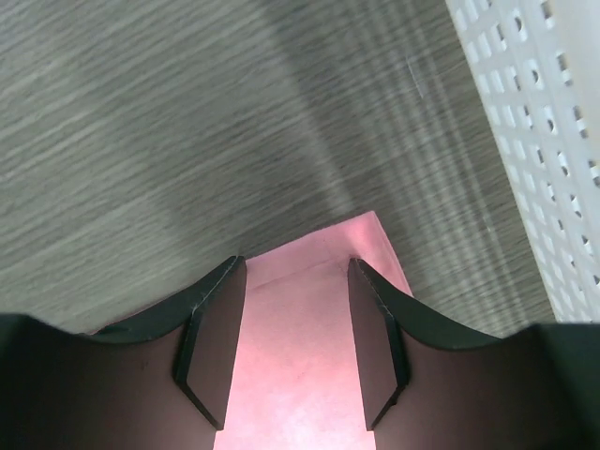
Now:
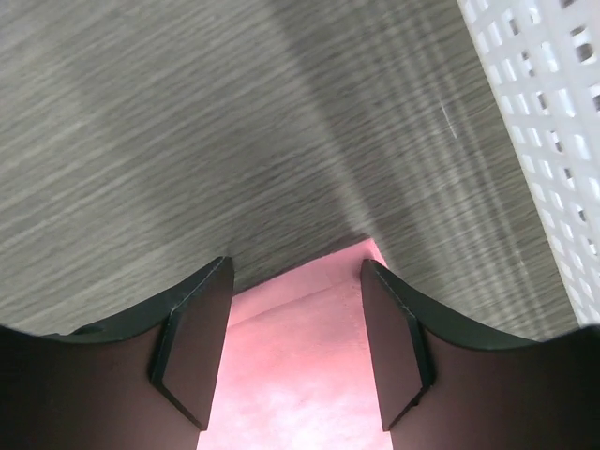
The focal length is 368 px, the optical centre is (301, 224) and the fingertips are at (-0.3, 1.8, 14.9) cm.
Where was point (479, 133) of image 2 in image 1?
[447, 93]
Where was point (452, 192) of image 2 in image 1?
[419, 153]
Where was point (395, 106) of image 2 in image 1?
[362, 62]
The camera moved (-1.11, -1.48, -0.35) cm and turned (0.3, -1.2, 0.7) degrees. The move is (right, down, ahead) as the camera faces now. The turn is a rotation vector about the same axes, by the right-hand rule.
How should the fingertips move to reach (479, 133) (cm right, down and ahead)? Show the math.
Match in image 1: (447, 93)
Lens distortion: small
With the camera's turn undone = (447, 93) rotated by (-0.3, 1.2, -0.7) degrees = (454, 92)
Shift in y = 92 − 133 = -41 px
Pixels from centre = 92 − 224 = -132 px
Depth = (focal length × move down − pixels from centre × move ahead) / shift = (368 × (-1.48) − (-132) × (-0.35)) / (-41) = (-544.64 − 46.2) / (-41) = -590.84 / (-41) = 14.4 cm
Right of the camera = (x − centre x) × depth / focal length = (479 − 301) × 14.4 / 368 = 7.0 cm
Down from the camera = (y − centre y) × depth / focal length = (133 − 224) × 14.4 / 368 = -3.6 cm
Offset = (right, down, depth) − fingertips = (7.0, -3.6, 14.4) − (-0.3, 1.8, 14.9) = (7.3, -5.4, -0.5) cm
Would the fingertips close on that exact spot? no
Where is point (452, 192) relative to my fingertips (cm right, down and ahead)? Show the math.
Match in image 1: (419, 153)
Lens distortion: small
With the camera's turn undone = (419, 153) rotated by (-0.3, 1.2, -0.7) degrees = (427, 153)
Shift in y = 153 − 192 = -39 px
Pixels from centre = 153 − 224 = -71 px
Depth = (focal length × move down − pixels from centre × move ahead) / shift = (368 × (-1.48) − (-71) × (-0.35)) / (-39) = (-544.64 − 24.85) / (-39) = -569.49 / (-39) = 14.6 cm
Right of the camera = (x − centre x) × depth / focal length = (452 − 301) × 14.6 / 368 = 6.0 cm
Down from the camera = (y − centre y) × depth / focal length = (192 − 224) × 14.6 / 368 = -1.3 cm
Offset = (right, down, depth) − fingertips = (6.0, -1.3, 14.6) − (-0.3, 1.8, 14.9) = (6.3, -3.1, -0.3) cm
Would the fingertips close on that exact spot? no
